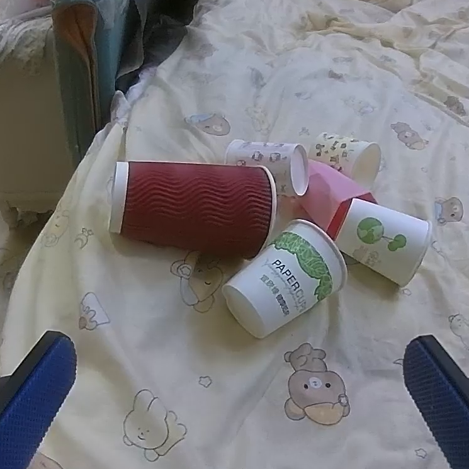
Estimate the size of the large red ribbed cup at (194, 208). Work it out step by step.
Physical span ~ 13.2 cm
Edge pixels: (111, 202), (275, 214)
Span in the image = sqrt((275 - 111)**2 + (214 - 202)**2) = 164 px
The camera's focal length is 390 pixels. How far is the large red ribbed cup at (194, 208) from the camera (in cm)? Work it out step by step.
Distance from the camera = focal length * physical span / span in the image = 390 * 13.2 / 164 = 31.4 cm
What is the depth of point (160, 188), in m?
0.298
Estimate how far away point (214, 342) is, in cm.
29.8
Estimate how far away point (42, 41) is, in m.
0.623
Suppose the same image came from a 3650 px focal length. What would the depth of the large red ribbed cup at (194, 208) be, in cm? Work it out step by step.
Distance from the camera = focal length * physical span / span in the image = 3650 * 13.2 / 164 = 293.8 cm
